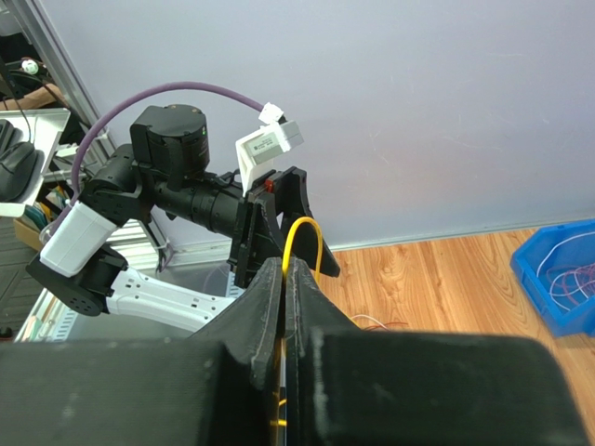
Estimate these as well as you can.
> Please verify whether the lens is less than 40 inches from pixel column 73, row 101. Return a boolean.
true
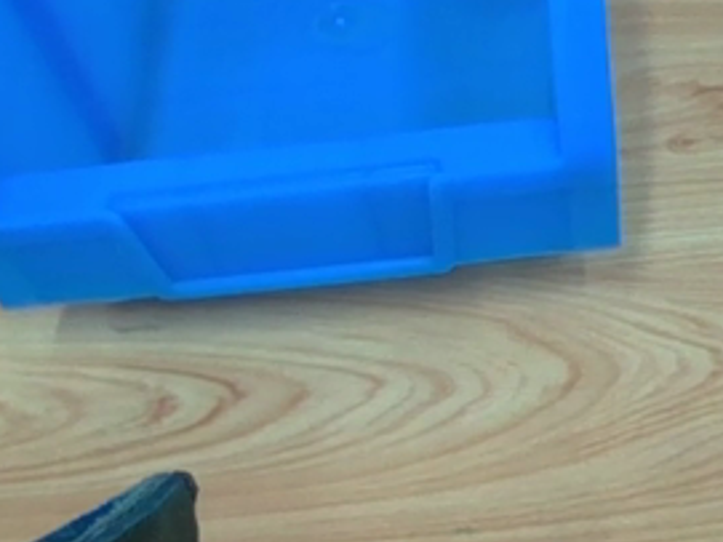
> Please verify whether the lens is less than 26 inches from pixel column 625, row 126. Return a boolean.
true
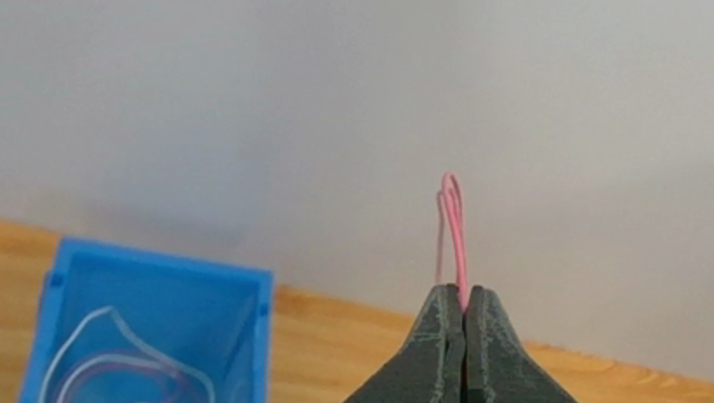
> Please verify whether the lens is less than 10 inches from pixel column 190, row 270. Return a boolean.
false
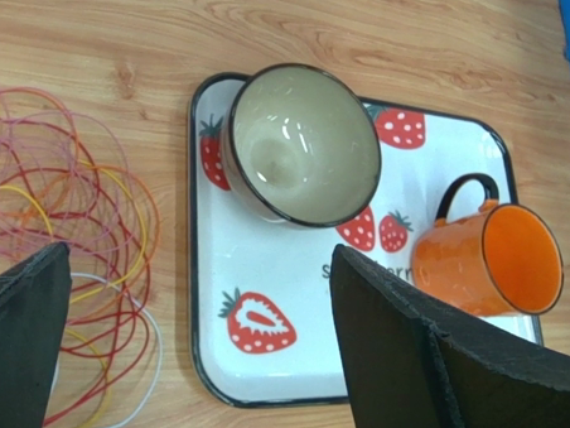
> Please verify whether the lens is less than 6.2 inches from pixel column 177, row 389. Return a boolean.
false
